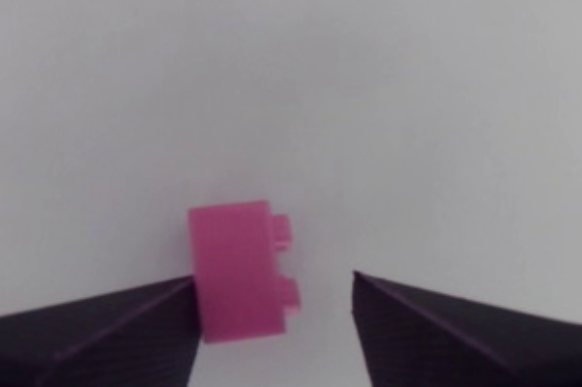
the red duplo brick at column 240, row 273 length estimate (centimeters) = 4
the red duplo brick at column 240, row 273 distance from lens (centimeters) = 11
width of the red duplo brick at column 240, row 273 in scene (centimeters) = 2
